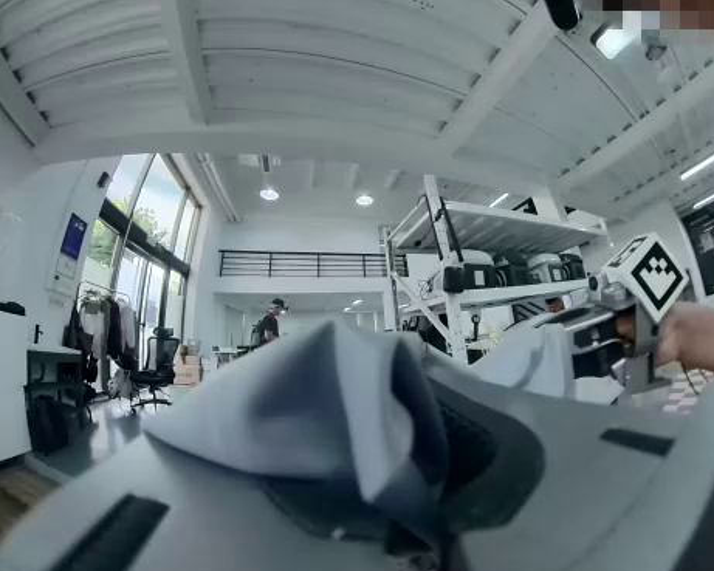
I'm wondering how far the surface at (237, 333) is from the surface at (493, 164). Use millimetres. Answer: 8828 millimetres.
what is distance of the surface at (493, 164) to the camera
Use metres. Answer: 1.851 metres.
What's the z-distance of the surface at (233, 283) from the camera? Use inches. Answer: 264.4 inches.
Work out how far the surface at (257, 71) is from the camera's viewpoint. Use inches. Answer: 43.3 inches.
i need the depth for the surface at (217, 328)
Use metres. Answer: 6.752 metres.
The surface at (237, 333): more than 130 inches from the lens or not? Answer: Yes.
